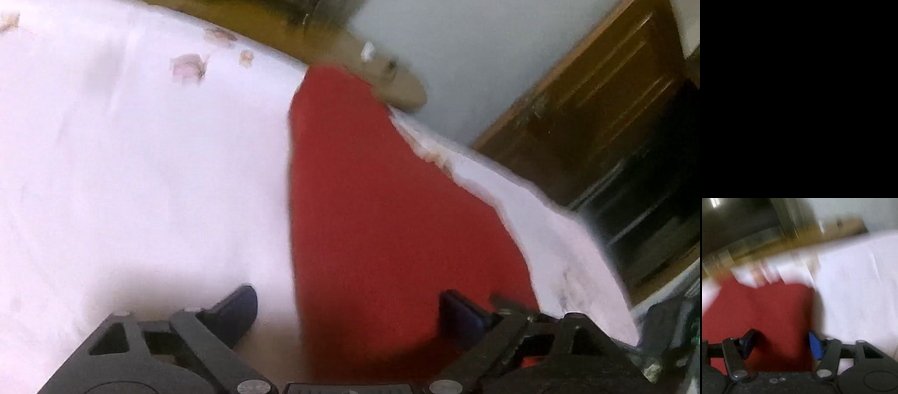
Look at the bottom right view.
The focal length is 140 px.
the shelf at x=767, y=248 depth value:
0.813m
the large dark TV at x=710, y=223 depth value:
0.657m
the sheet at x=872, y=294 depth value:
0.204m
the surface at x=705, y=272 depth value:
0.886m
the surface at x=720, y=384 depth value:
0.043m
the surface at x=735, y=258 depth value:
0.831m
